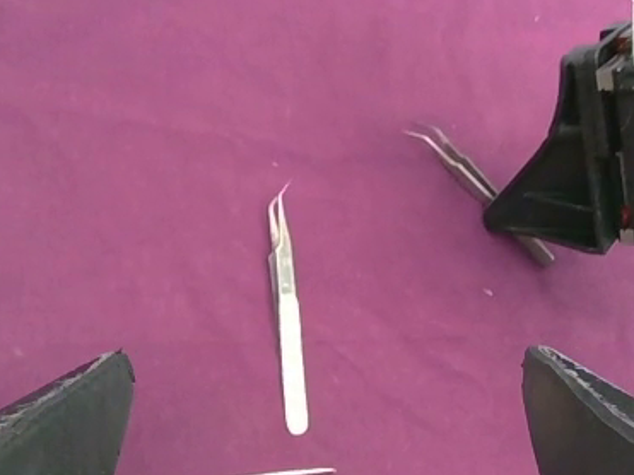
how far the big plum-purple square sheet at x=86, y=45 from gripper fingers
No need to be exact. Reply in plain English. Distance from the fingertips to the big plum-purple square sheet: 10 inches.
